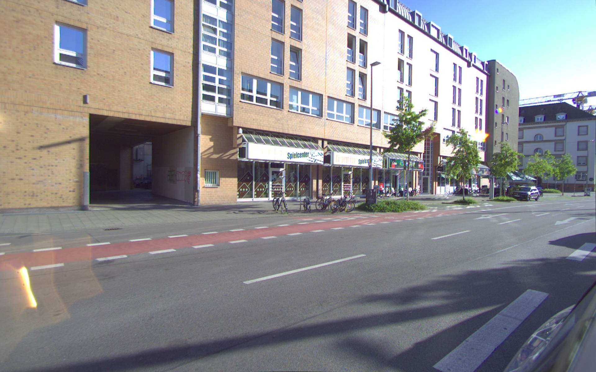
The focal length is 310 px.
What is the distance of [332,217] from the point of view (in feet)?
46.3

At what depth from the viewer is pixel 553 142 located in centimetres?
6908

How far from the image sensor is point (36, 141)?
508 inches

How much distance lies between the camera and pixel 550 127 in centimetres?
6937

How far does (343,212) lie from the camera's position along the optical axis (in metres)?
16.7

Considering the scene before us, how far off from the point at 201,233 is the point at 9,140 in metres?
9.67

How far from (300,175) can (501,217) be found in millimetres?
14773

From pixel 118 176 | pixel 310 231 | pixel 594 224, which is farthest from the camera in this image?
pixel 118 176

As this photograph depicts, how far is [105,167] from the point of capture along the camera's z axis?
28675 millimetres

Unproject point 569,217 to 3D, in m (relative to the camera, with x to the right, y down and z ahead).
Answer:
(12.87, 1.59, 14.42)

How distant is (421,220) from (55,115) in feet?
53.5

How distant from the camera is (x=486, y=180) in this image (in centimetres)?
4810

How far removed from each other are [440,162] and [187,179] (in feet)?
100

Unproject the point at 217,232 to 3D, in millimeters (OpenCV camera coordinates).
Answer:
(-2385, 1492, 9568)

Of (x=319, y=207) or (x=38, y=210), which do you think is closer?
(x=38, y=210)

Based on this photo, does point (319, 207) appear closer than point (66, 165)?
No

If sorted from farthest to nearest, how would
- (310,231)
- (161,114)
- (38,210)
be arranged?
1. (161,114)
2. (38,210)
3. (310,231)

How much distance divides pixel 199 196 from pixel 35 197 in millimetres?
7359

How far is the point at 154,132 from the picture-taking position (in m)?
21.0

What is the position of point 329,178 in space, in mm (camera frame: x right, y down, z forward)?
(3001, -321, 25752)

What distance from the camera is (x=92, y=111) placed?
1416 centimetres

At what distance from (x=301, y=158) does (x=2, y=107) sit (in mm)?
15496

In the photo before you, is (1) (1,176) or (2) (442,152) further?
(2) (442,152)
